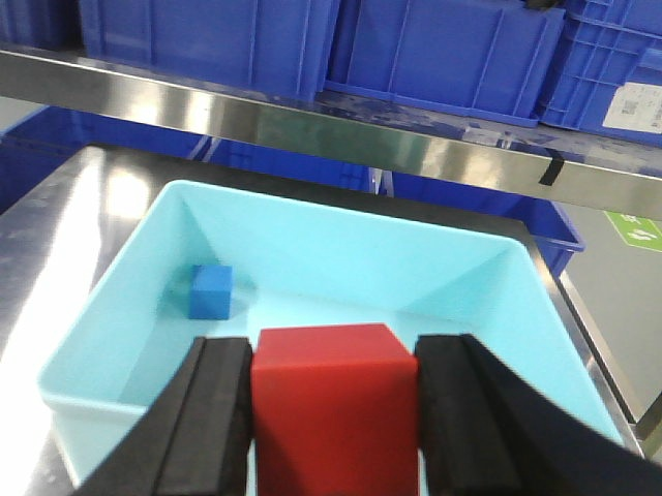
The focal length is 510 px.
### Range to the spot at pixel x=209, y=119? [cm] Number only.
64.1

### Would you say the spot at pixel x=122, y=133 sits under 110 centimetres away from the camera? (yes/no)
no

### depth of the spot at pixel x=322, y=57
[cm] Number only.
67.5

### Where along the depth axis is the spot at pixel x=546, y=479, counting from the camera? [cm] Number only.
6.4

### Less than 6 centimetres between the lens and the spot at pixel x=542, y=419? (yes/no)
no

